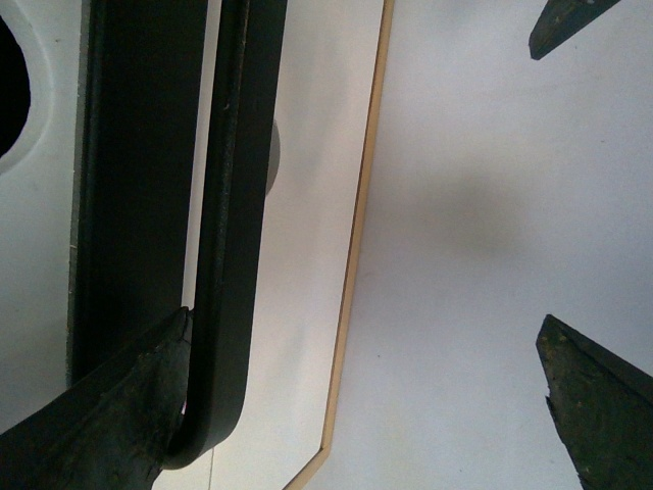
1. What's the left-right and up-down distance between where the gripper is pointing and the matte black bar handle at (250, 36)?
22 mm left and 66 mm up
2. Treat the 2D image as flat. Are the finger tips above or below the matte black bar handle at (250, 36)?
below
